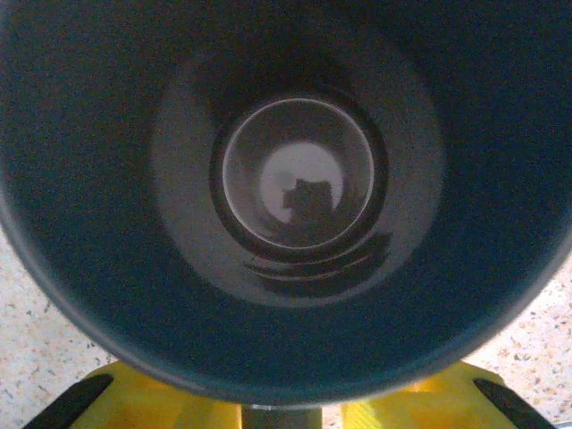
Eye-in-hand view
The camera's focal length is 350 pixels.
Operator: Tell me which of point [291, 183] and point [83, 150] is more distant from the lens.
A: point [83, 150]
B: point [291, 183]
Robot: B
Operator: I'd like the distance from the camera to point [453, 121].
A: 2.5 cm
B: 7.5 cm
C: 4.3 cm
Robot: B
Operator: Less than 9 cm between the lens and point [395, 123]?
A: Yes
B: No
Robot: B
Operator: What depth does the camera see point [307, 198] at?
A: 28.3 cm
B: 15.4 cm
Robot: B
Operator: In this picture, how far from the camera is point [343, 207]?
A: 153.5 cm
B: 71.2 cm
C: 15.3 cm
D: 33.0 cm
Robot: C
Operator: How long would a straight line from point [489, 363] to point [83, 150] be?
A: 8.5 cm
B: 17.8 cm
Robot: B
